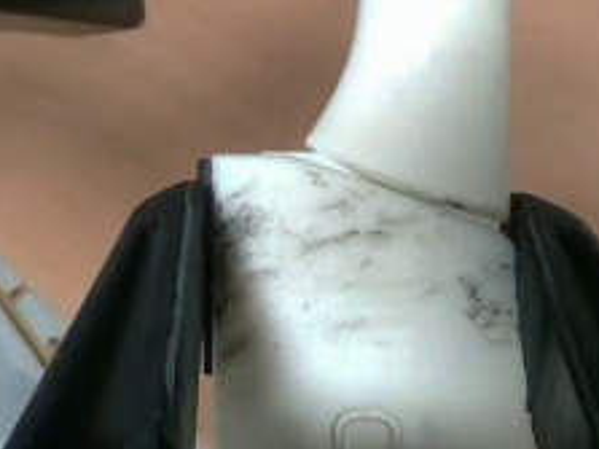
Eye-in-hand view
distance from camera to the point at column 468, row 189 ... 13.2 cm.
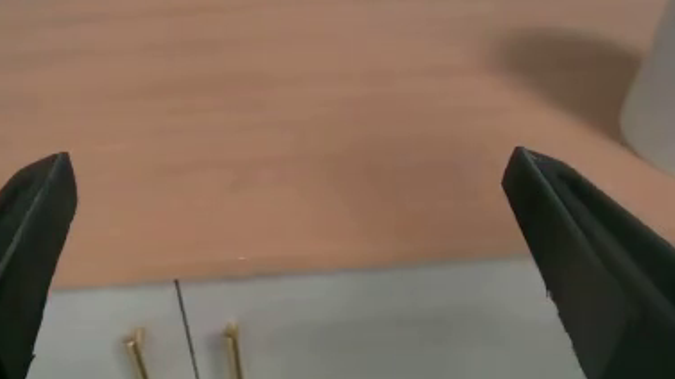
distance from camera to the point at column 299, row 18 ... 75.1 cm.
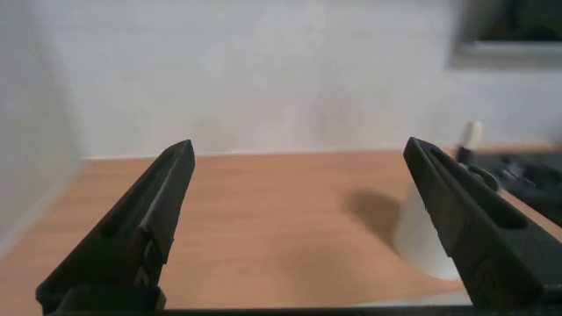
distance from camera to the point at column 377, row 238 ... 65.3 cm.
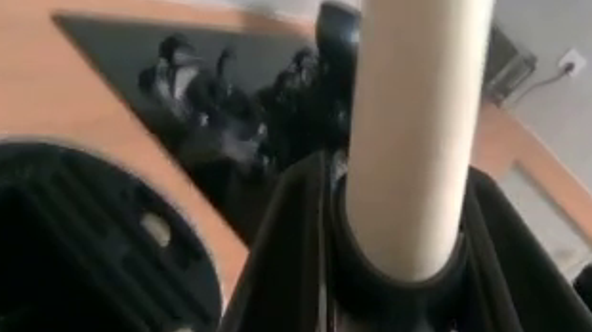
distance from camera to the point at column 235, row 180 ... 78.5 cm.
